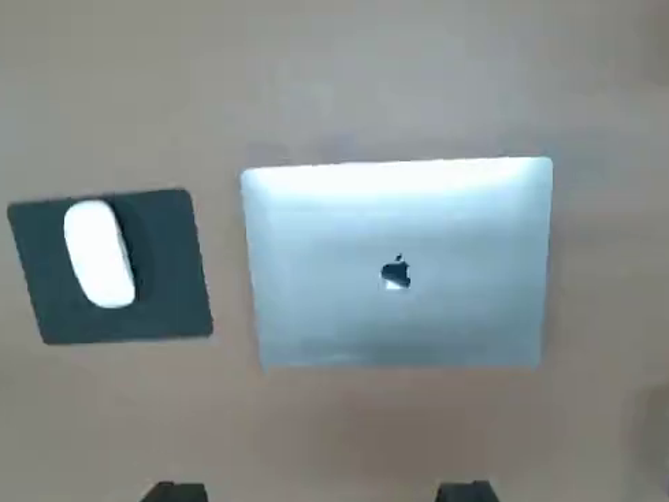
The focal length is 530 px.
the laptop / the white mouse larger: the laptop
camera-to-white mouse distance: 54.4 cm
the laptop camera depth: 54.6 cm
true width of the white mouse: 6.1 cm
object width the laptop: 21.3 cm
